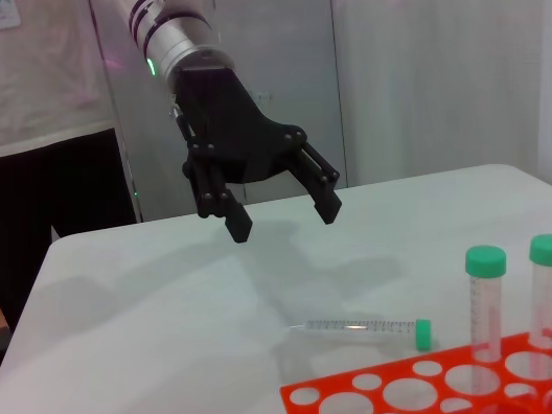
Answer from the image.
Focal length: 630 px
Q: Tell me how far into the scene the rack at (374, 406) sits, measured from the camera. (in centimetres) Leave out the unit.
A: 34.3
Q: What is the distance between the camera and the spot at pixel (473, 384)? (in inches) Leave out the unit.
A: 14.2
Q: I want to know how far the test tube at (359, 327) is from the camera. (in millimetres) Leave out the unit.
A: 528
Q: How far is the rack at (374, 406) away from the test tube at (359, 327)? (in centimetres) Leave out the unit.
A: 18.5
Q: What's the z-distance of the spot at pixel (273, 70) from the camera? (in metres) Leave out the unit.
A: 1.801
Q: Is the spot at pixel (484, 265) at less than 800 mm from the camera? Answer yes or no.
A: Yes.
